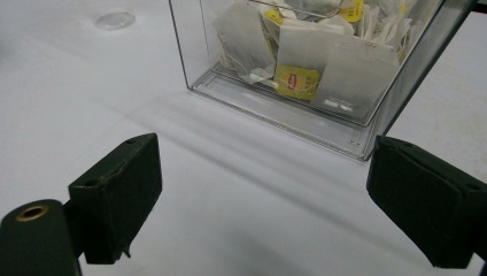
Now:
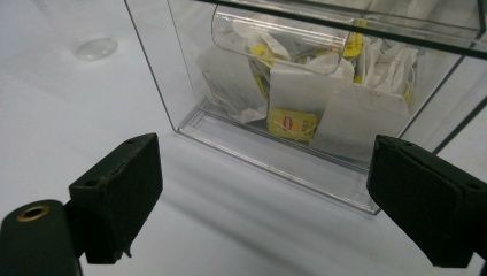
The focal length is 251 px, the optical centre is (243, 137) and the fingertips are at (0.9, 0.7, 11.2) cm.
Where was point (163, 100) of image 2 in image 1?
[182, 59]
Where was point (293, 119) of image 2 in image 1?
[297, 76]
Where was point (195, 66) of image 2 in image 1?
[212, 28]
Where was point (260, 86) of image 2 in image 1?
[269, 47]
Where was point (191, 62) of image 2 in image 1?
[208, 24]
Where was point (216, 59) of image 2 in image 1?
[231, 21]
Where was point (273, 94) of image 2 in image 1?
[281, 51]
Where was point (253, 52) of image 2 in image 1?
[265, 15]
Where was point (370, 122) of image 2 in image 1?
[365, 74]
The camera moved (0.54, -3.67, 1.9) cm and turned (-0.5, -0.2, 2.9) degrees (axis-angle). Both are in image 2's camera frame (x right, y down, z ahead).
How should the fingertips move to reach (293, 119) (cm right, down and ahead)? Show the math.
In image 1: (297, 76)
Lens distortion: small
With the camera's turn undone = (297, 76) rotated by (0.5, 0.2, -2.9) degrees = (295, 71)
Parallax in y = 71 - 119 = -48 px
Pixels from centre = 71 - 137 = -66 px
Depth = (focal length × move down - pixels from centre × move ahead) / parallax = (251 × (-3.67) - (-66) × 1.9) / (-48) = (-921.17 - (-125.4)) / (-48) = -795.77 / (-48) = 16.6 cm
Right of the camera = (x - centre x) × depth / focal length = (293 - 243) × 16.6 / 251 = 3.3 cm
Down from the camera = (y - centre y) × depth / focal length = (119 - 137) × 16.6 / 251 = -1.2 cm
From the fingertips = (right, down, depth) - fingertips = (3.3, -1.2, 16.6) - (0.9, 0.7, 11.2) = (2.4, -1.9, 5.4) cm
Would closing now pinch that exact spot? no
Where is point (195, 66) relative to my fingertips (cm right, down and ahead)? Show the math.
In image 1: (212, 28)
Lens distortion: small
With the camera's turn undone = (212, 28) rotated by (0.5, 0.2, -2.9) degrees = (207, 27)
Parallax in y = 27 - 66 = -39 px
Pixels from centre = 27 - 137 = -110 px
Depth = (focal length × move down - pixels from centre × move ahead) / parallax = (251 × (-3.67) - (-110) × 1.9) / (-39) = (-921.17 - (-209)) / (-39) = -712.17 / (-39) = 18.3 cm
Right of the camera = (x - centre x) × depth / focal length = (195 - 243) × 18.3 / 251 = -3.5 cm
Down from the camera = (y - centre y) × depth / focal length = (66 - 137) × 18.3 / 251 = -5.2 cm
From the fingertips = (right, down, depth) - fingertips = (-3.5, -5.2, 18.3) - (0.9, 0.7, 11.2) = (-4.4, -5.9, 7.1) cm
Would closing now pinch that exact spot? no
